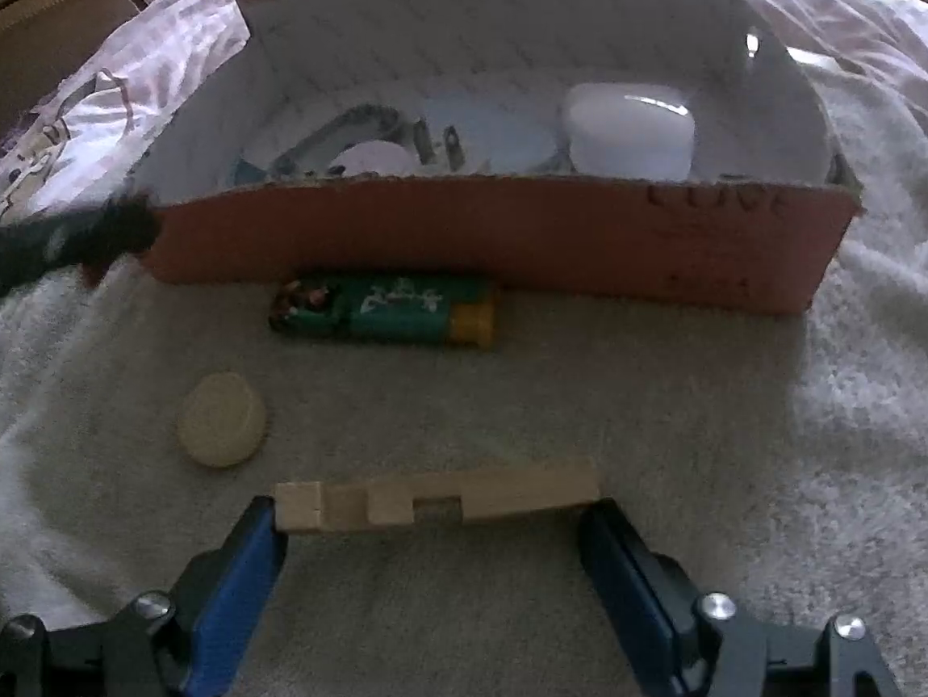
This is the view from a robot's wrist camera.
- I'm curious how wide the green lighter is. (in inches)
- About 0.9 inches across.
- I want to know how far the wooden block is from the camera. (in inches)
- I'd estimate 4.4 inches.
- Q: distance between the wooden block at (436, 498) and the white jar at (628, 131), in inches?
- Roughly 4.6 inches in a straight line.
